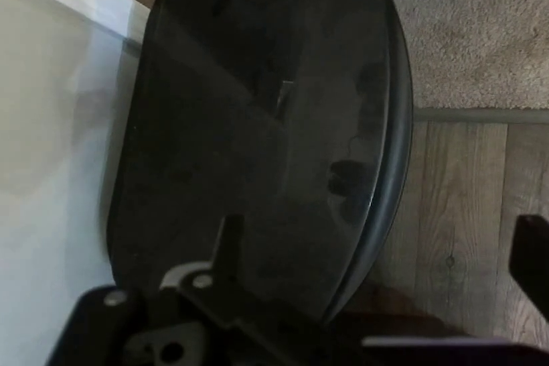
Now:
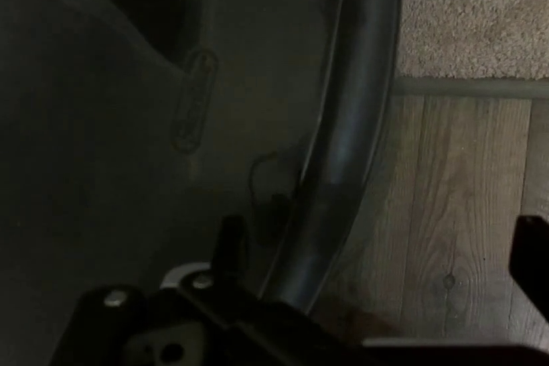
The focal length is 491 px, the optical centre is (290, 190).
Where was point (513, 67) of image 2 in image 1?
[493, 99]
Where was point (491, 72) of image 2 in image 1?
[477, 103]
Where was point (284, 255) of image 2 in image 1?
[364, 232]
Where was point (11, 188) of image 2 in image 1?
[228, 206]
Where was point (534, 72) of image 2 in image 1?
[508, 103]
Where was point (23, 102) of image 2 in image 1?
[234, 164]
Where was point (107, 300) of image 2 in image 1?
on the gripper
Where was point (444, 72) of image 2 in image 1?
[442, 104]
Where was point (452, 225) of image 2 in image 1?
[451, 219]
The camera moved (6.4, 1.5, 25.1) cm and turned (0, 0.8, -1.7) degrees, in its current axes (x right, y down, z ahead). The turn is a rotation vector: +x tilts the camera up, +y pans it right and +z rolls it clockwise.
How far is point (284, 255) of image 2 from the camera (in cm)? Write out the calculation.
In image 1: (364, 232)
Lens distortion: small
Corrected for the turn = (364, 232) rotated by (0, -0.8, 1.7) degrees = (356, 234)
Shift in x = 356 − 284 = 72 px
Pixels from centre = 356 − 290 = 66 px
Depth = (focal length × move right − pixels from centre × move ahead) ÷ shift = (491 × 6.4 − 66 × 25.1) ÷ 72 = (3142.4 − 1656.6) ÷ 72 = 1485.8 ÷ 72 = 20.6 cm
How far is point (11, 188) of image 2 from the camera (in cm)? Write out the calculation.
In image 1: (228, 206)
Lens distortion: small
Corrected for the turn = (228, 206) rotated by (0, -0.8, 1.7) degrees = (221, 204)
Shift in x = 221 − 11 = 210 px
Pixels from centre = 221 − 290 = -69 px
Depth = (focal length × move right − pixels from centre × move ahead) ÷ shift = (491 × 6.4 − (-69) × 25.1) ÷ 210 = (3142.4 − (-1731.9)) ÷ 210 = 4874.3 ÷ 210 = 23.2 cm
